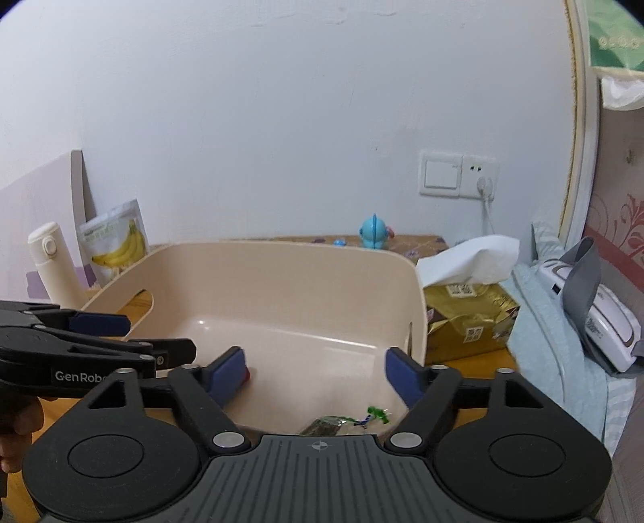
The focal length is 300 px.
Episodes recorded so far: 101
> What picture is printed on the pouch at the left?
The pouch has a picture of yellow bananas on it.
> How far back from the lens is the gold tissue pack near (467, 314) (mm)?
281
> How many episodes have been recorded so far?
101 episodes
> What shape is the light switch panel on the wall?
Square with rounded corners
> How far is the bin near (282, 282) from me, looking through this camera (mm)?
332
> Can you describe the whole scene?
A black gripper with blue pads reaches towards a large cream plastic bin on a table against a pale wall. Around the bin are a pouch with bananas pictured on it, a pale cylindrical object, a small blue toy and a gold tissue pack. A wall switch and socket are above, and folded light blue fabric lies to the right.
